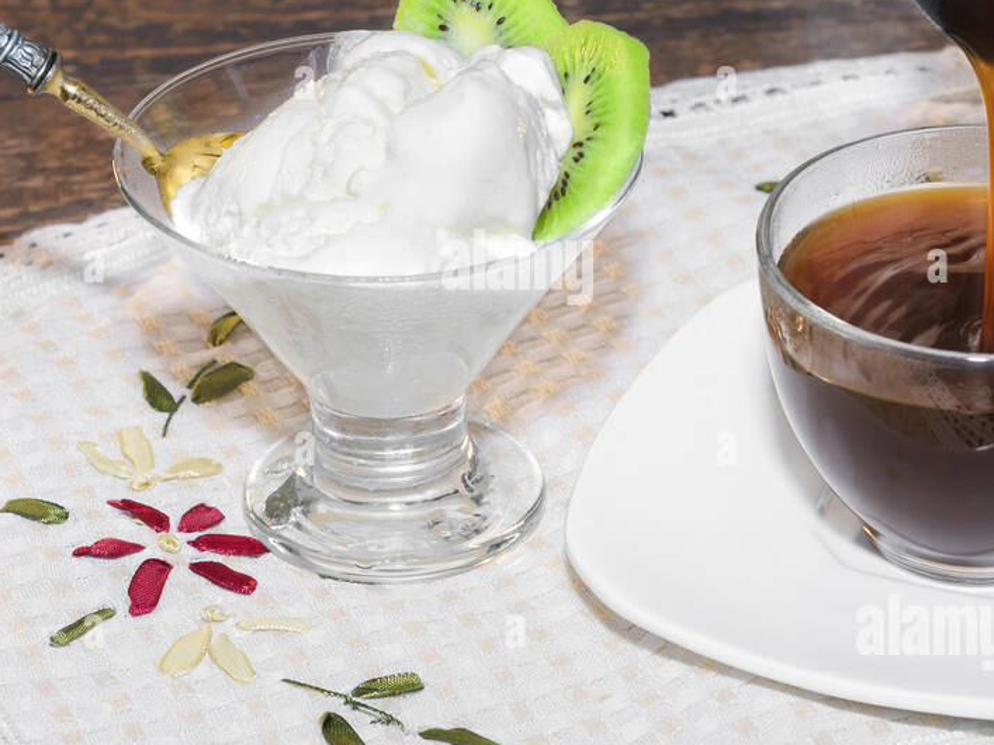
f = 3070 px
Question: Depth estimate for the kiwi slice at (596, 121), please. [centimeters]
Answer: 58.8 cm

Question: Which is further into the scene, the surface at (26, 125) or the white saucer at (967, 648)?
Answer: the surface at (26, 125)

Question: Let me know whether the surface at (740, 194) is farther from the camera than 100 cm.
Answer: no

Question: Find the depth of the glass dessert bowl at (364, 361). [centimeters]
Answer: 58.0 cm

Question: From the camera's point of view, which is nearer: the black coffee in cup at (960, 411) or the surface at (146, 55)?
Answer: the black coffee in cup at (960, 411)

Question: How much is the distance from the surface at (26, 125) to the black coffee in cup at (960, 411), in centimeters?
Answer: 27.8 cm

